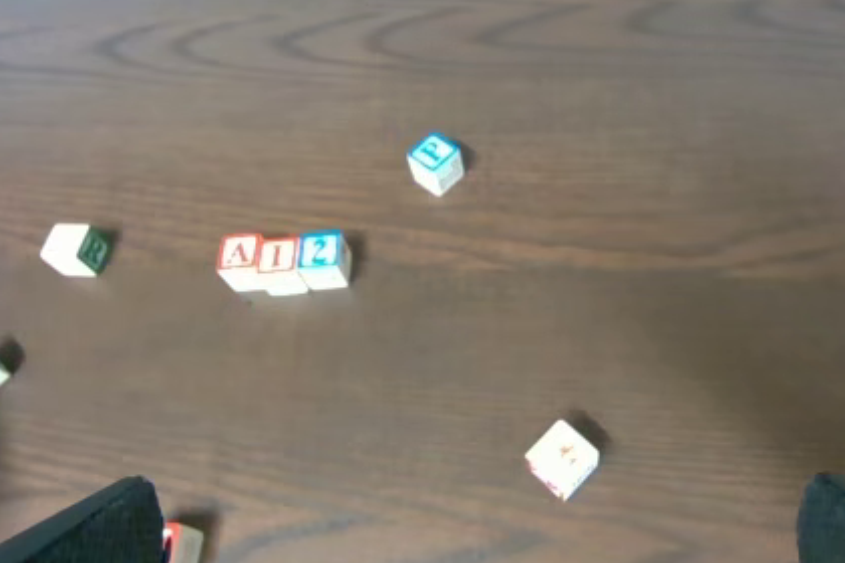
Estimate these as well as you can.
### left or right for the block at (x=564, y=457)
The block at (x=564, y=457)? right.

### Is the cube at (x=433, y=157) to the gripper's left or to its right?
Left, judging by the image.

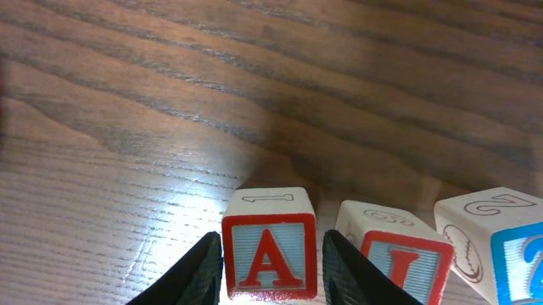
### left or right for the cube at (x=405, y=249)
The cube at (x=405, y=249)? right.

